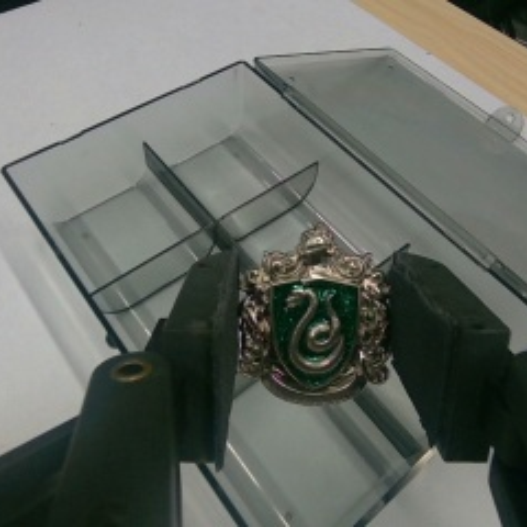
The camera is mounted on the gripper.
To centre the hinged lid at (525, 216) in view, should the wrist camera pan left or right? right
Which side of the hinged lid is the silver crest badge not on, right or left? right
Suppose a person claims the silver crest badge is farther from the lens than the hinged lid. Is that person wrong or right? wrong
